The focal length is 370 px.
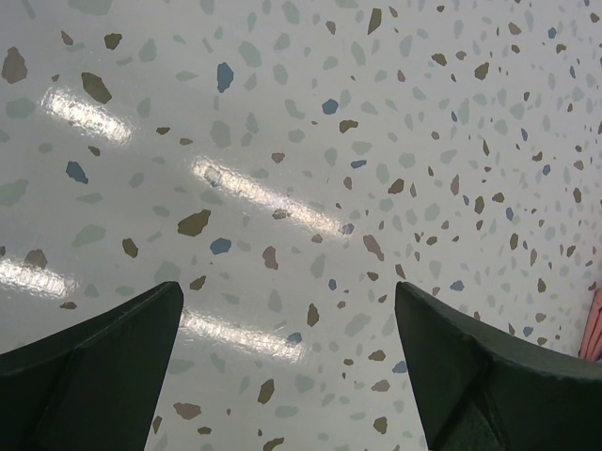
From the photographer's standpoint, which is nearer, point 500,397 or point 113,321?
point 500,397

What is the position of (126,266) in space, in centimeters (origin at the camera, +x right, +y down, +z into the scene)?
(-12.2, 2.6, 24.6)

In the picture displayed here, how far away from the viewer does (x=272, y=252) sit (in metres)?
0.290

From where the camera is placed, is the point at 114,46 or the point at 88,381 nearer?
the point at 88,381

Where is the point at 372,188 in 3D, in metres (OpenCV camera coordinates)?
(0.058, -0.036, 0.326)

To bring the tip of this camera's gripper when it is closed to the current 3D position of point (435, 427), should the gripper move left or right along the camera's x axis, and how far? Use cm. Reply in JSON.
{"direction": "right", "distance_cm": 4.5}

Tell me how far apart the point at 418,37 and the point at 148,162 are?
26.6cm

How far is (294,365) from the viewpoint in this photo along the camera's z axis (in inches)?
11.96

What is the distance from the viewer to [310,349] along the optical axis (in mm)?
310

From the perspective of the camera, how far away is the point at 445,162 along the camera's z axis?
0.361m

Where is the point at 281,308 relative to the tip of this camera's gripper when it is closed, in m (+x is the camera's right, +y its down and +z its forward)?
(-0.012, 0.040, 0.148)

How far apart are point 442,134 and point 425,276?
14.0 centimetres

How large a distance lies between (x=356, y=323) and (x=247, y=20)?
0.862 feet

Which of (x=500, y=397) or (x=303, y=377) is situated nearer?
(x=500, y=397)

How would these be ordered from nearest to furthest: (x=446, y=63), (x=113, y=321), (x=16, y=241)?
1. (x=113, y=321)
2. (x=16, y=241)
3. (x=446, y=63)

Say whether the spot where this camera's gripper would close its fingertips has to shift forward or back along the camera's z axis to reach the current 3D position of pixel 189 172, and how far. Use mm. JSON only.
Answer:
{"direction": "forward", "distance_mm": 112}

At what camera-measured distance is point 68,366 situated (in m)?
0.076

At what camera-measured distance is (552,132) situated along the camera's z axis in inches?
16.94

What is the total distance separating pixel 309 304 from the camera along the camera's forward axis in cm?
30.7

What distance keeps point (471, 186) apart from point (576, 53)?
238 mm

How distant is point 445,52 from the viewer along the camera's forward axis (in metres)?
0.353

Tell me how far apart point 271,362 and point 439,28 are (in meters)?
0.342

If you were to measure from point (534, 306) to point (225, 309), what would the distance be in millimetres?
371

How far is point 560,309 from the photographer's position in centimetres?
45.6

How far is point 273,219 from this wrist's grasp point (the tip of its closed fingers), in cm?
14.5

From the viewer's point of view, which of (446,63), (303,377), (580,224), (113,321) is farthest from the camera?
(580,224)

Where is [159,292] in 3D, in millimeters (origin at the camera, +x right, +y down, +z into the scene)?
(-51, 22, 126)
